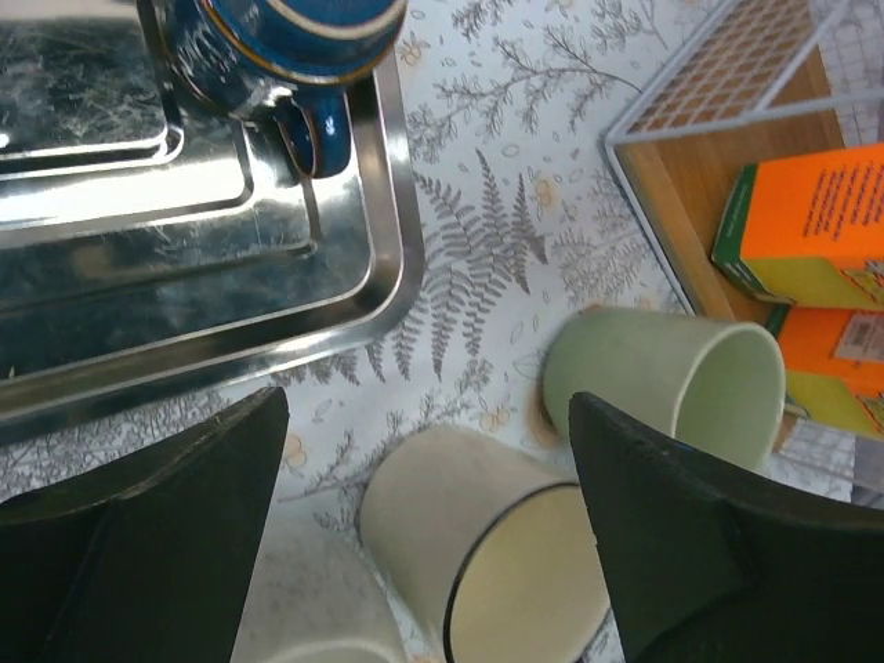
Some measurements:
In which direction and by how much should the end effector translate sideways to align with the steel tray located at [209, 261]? 84 mm to the left
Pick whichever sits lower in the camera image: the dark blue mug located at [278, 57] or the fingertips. the fingertips
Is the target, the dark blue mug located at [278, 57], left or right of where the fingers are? left
